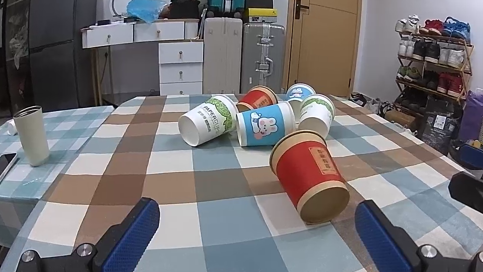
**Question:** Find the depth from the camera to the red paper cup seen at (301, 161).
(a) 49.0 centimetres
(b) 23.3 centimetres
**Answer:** (b) 23.3 centimetres

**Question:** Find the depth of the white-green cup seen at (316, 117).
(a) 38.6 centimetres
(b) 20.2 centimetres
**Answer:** (a) 38.6 centimetres

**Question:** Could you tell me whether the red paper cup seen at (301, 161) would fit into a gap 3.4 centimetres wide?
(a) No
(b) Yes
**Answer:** (a) No

